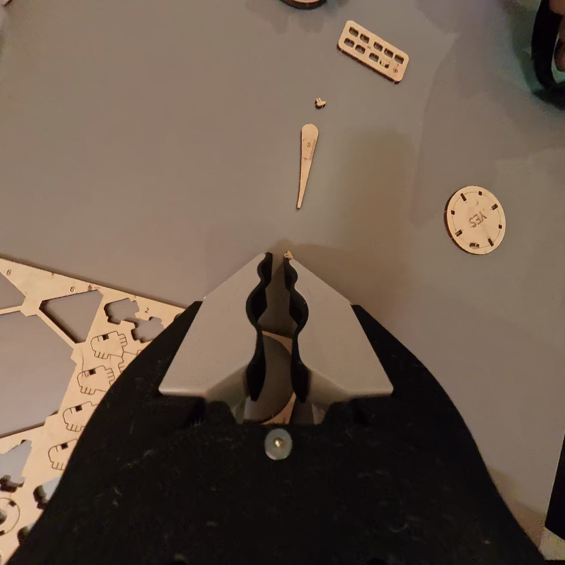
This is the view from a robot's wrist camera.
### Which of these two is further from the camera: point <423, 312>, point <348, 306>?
point <423, 312>

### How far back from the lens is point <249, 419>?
5.7 inches

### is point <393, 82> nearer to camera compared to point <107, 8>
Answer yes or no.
no

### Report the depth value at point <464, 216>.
7.1 inches

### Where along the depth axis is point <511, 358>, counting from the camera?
7.1 inches

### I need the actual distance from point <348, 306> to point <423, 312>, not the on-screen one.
4.2 inches

